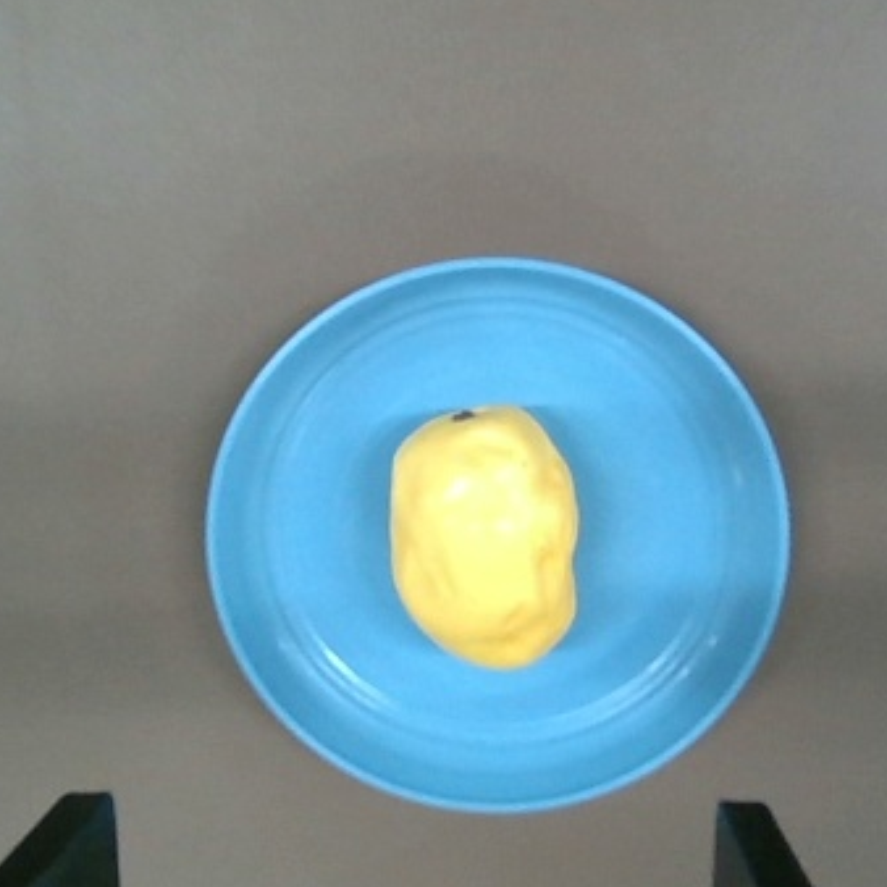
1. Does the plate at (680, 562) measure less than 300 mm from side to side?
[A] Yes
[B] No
[A] Yes
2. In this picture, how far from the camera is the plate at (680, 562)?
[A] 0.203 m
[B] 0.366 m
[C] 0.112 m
[B] 0.366 m
